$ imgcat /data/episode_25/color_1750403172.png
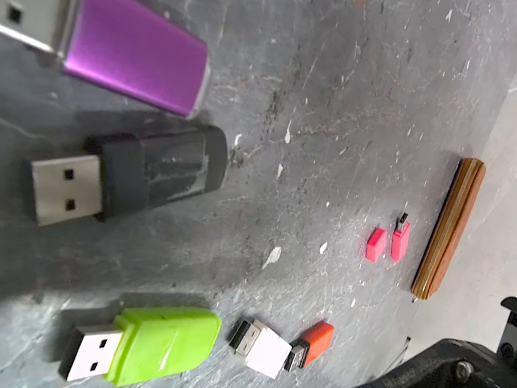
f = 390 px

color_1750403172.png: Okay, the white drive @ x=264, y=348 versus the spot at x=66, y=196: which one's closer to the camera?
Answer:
spot at x=66, y=196
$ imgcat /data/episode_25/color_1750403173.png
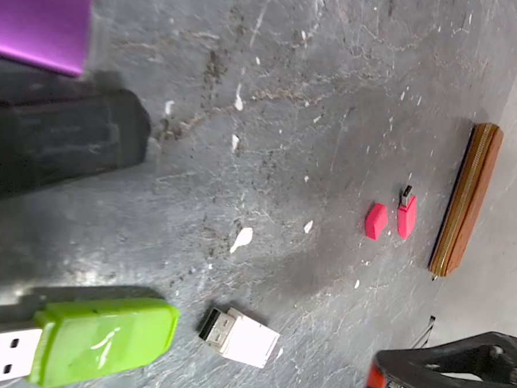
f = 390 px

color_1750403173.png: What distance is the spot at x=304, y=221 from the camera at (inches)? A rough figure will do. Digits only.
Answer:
8
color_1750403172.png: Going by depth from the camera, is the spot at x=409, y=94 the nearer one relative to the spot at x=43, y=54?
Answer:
no
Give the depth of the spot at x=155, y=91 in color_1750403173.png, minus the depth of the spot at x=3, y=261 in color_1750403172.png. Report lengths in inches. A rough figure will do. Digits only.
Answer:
1
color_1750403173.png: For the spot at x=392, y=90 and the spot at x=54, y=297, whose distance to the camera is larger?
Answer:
spot at x=392, y=90
